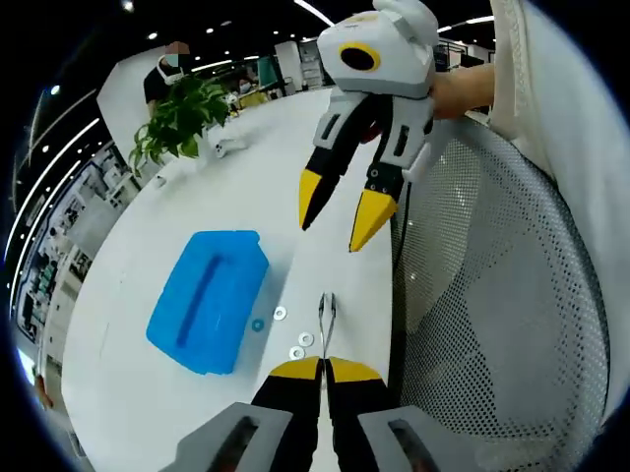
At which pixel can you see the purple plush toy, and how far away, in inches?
I can't tell, because I don't see any purple plush toy.

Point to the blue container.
(x=207, y=296)

